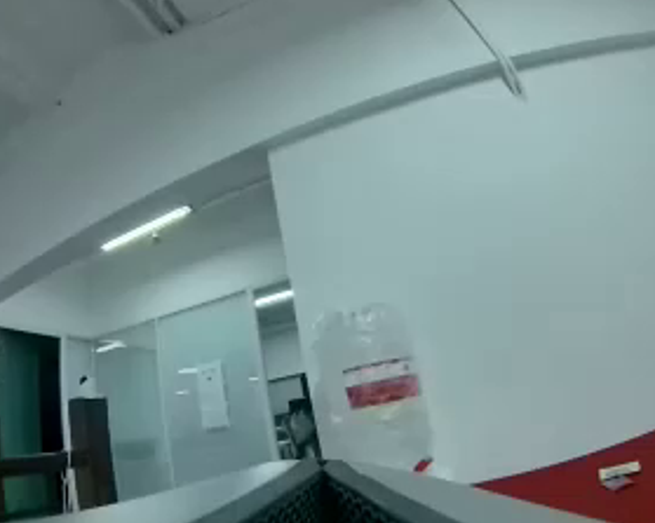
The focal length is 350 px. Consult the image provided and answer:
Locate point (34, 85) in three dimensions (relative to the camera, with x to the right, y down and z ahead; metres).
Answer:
(-2.084, -1.287, 1.974)

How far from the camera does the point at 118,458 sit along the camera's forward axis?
133.68 inches

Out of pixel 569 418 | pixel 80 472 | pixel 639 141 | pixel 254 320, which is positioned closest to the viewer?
pixel 569 418

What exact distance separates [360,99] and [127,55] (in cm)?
173.3

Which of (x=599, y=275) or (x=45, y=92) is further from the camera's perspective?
(x=45, y=92)

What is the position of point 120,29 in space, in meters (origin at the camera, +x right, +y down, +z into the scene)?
(-1.293, -1.483, 1.844)

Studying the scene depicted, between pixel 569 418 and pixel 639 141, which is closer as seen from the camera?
pixel 569 418

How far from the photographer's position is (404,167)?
1.227m

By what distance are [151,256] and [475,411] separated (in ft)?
12.726

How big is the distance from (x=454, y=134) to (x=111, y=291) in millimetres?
4233

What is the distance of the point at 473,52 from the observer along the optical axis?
1223mm

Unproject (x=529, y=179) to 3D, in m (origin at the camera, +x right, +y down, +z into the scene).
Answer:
(0.672, -0.279, 1.083)

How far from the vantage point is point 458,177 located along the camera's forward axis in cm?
115.8

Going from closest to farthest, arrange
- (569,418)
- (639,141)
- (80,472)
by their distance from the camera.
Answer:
(569,418) → (639,141) → (80,472)

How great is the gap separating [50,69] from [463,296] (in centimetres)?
286.5

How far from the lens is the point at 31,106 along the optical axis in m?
2.123

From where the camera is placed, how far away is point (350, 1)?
150.2cm

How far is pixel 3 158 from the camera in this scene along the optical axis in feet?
7.377

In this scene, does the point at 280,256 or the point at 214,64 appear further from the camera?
the point at 280,256

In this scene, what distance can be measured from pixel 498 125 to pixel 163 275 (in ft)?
11.940

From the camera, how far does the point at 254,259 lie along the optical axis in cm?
350.1

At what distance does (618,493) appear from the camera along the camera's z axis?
51.4 cm

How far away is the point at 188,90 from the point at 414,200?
4.186 ft
